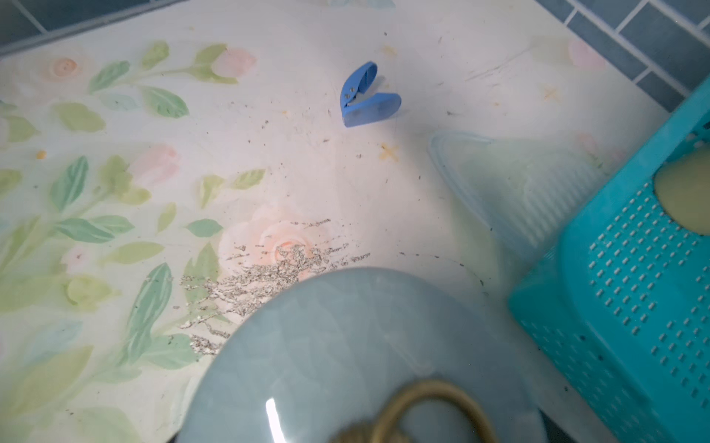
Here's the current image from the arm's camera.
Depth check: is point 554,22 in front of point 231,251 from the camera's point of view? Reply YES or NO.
NO
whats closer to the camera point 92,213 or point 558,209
point 92,213
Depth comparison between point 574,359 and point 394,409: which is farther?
point 574,359
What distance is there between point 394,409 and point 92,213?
10.6 inches
